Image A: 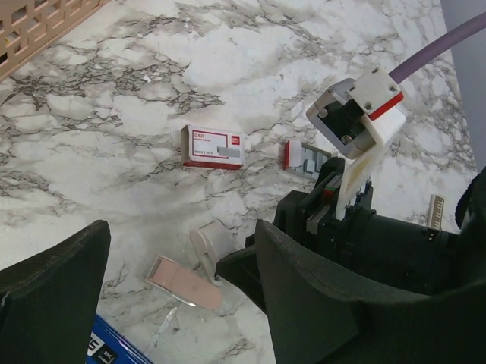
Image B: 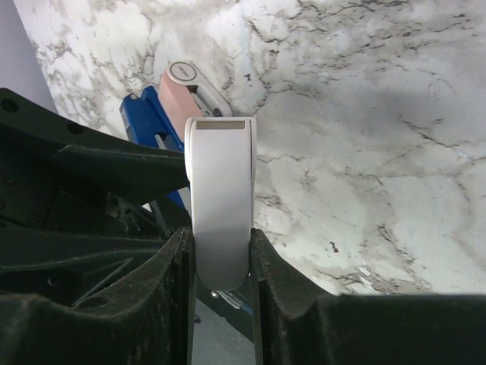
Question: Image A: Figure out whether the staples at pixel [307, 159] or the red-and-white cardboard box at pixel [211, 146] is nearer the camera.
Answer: The red-and-white cardboard box

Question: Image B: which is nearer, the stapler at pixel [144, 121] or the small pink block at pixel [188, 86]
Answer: The small pink block

